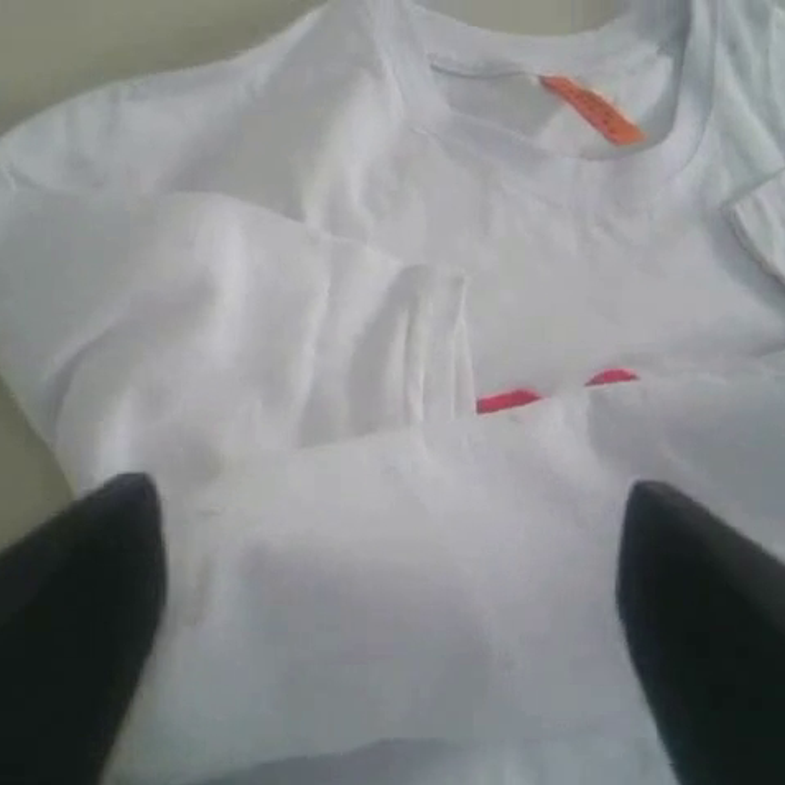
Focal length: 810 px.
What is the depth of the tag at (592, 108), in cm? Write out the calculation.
Physical size ≈ 4.6 cm
Endpoints: (553, 76), (634, 142)
Size in pixels = √((634 − 553)² + (142 − 76)²) = 104 px
Depth = focal length × physical size ÷ size in pixels = 810 × 4.6 ÷ 104 = 35.8 cm
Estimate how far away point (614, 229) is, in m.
0.334
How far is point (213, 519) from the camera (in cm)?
23.1
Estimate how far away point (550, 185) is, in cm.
32.7
